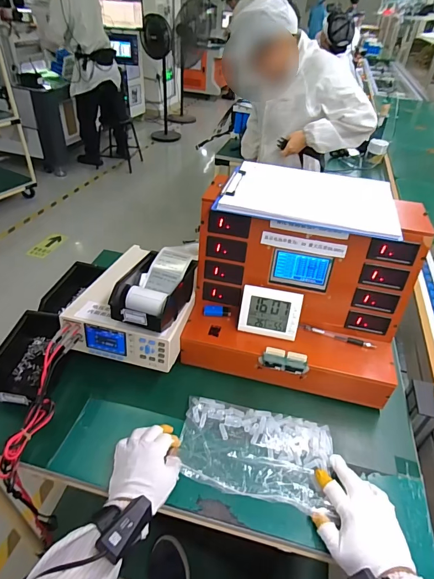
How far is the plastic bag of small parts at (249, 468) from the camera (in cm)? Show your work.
Endpoints: (182, 428), (329, 469)
Real span ≈ 25.4 cm
Span in pixels = √((329 − 182)² + (469 − 428)²) = 153 px
Focal length ≈ 360 px
Distance from the camera = focal length × real span ÷ span in pixels = 360 × 25.4 ÷ 153 = 59.8 cm
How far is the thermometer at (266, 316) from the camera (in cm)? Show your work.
Endpoints: (240, 307), (299, 318)
Real span ≈ 11.5 cm
Span in pixels = √((299 − 240)² + (318 − 307)²) = 60 px
Distance from the camera = focal length × real span ÷ span in pixels = 360 × 11.5 ÷ 60 = 69.0 cm
